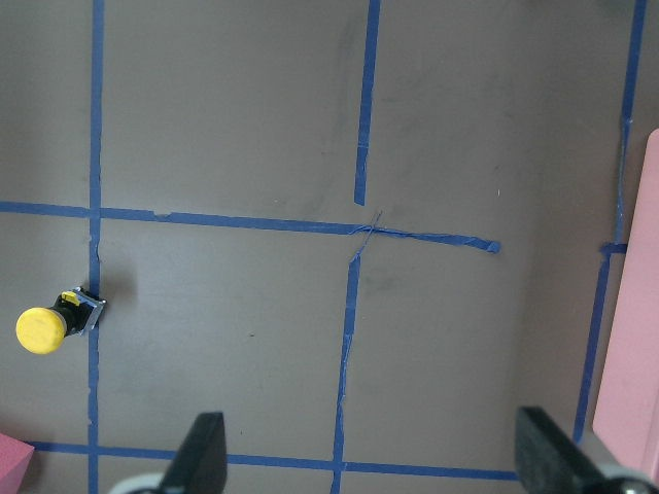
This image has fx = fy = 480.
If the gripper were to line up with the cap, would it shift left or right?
left

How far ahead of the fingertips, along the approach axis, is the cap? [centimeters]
21.4 centimeters

